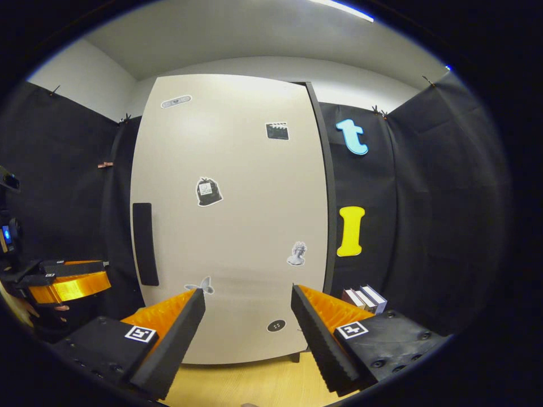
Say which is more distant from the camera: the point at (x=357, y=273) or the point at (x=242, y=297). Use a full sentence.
As for the point at (x=357, y=273) and the point at (x=242, y=297), the farther away is the point at (x=357, y=273).
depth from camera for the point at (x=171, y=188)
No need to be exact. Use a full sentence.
As far as I can tell, the point at (x=171, y=188) is 30 centimetres from the camera.
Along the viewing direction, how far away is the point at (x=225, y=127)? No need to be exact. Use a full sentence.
The point at (x=225, y=127) is at a depth of 33 centimetres.
